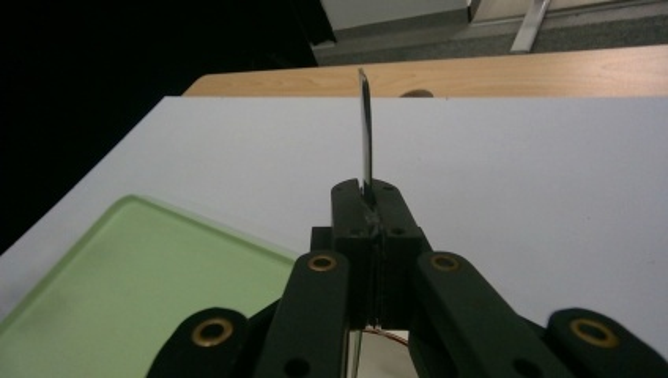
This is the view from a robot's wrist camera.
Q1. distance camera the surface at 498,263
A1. Roughly 0.240 m

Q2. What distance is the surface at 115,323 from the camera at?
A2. Roughly 0.352 m

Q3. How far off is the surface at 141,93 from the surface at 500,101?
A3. Roughly 1.085 m

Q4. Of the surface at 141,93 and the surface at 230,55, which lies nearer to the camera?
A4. The surface at 141,93

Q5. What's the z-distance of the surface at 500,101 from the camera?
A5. Roughly 0.334 m

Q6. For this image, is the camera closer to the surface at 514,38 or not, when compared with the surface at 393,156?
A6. Nope

